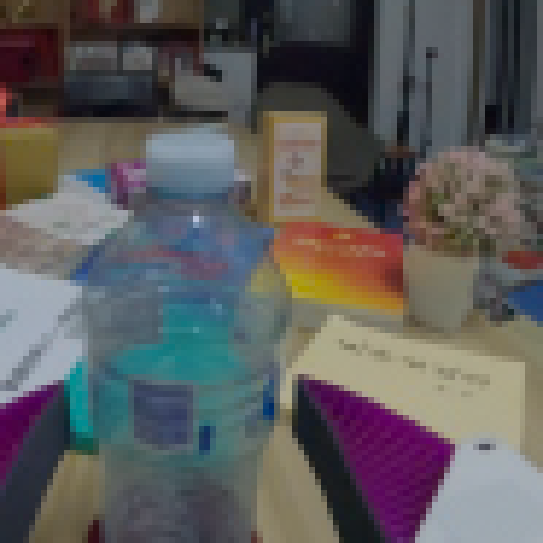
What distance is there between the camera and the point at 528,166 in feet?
7.13

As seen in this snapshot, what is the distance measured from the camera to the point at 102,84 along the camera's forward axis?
2.07 m

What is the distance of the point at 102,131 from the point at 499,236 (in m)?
1.22

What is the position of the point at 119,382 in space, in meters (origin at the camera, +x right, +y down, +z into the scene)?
(-0.046, 0.036, 0.152)

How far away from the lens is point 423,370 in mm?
394

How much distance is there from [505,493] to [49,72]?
314.5cm

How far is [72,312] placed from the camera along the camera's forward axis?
0.42m

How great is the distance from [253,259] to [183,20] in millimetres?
3102

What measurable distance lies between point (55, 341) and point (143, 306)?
0.28 meters

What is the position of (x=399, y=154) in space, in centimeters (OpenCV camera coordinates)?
(85.9, -73.2, 321.7)

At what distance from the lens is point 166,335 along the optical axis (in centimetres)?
14.4

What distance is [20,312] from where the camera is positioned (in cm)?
40.9

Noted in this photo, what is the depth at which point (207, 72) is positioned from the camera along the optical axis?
291.3 centimetres

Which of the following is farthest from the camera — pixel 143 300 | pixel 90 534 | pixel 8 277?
pixel 8 277

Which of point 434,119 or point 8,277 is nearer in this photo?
point 8,277

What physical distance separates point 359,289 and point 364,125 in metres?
3.34

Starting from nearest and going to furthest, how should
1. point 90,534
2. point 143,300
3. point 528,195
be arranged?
1. point 143,300
2. point 90,534
3. point 528,195

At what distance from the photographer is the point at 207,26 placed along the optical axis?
302.7 cm

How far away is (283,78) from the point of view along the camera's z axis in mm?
3321

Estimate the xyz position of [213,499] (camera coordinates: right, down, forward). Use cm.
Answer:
(-1.8, 8.7, 17.8)

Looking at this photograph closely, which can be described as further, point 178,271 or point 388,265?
point 388,265

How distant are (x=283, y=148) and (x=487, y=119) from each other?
137.07 inches

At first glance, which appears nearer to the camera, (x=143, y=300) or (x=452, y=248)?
(x=143, y=300)
